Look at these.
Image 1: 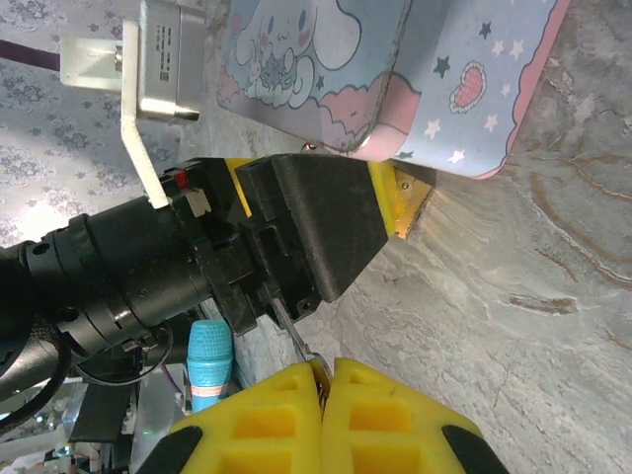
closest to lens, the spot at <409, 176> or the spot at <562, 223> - the spot at <562, 223>
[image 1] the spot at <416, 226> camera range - 198 millimeters
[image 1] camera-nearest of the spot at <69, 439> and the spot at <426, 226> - the spot at <426, 226>
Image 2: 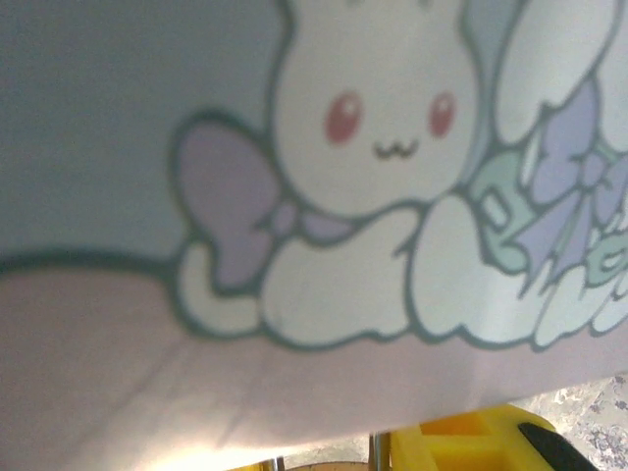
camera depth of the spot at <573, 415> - 460 millimeters
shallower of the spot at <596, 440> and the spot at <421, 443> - the spot at <421, 443>
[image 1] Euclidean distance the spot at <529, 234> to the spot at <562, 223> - 13 millimeters
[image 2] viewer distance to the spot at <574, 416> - 464 millimeters
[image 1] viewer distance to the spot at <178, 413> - 540 millimeters
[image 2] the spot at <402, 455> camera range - 58 millimeters
